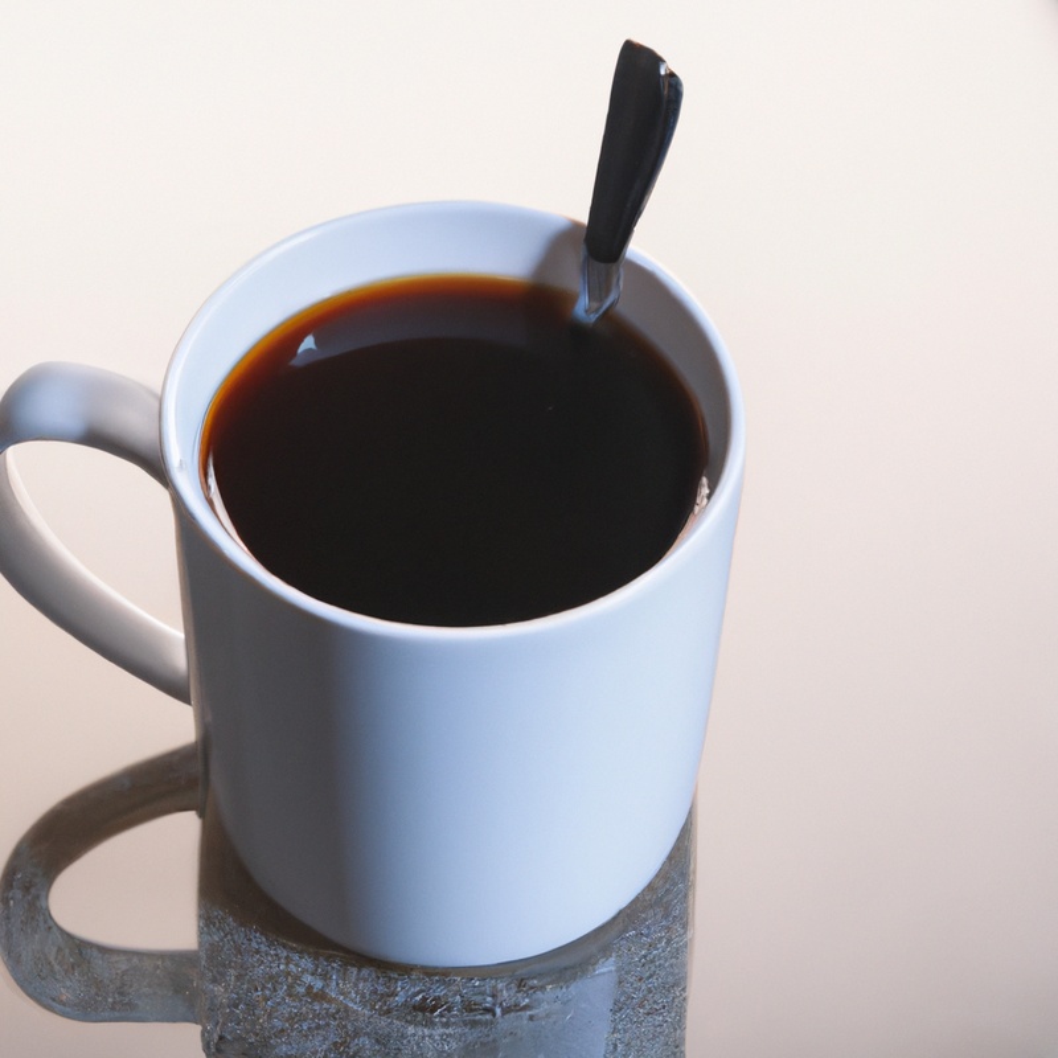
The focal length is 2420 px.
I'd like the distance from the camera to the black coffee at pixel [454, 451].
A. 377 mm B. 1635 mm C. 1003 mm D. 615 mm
A.
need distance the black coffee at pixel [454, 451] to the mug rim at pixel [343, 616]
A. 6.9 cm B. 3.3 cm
A.
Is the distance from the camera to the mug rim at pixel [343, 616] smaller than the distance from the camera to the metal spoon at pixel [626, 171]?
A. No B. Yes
B.
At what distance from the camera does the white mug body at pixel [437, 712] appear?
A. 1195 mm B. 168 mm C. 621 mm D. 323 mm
D.
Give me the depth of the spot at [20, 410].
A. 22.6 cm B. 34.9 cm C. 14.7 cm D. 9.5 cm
B.
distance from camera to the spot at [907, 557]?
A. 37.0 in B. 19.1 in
B.
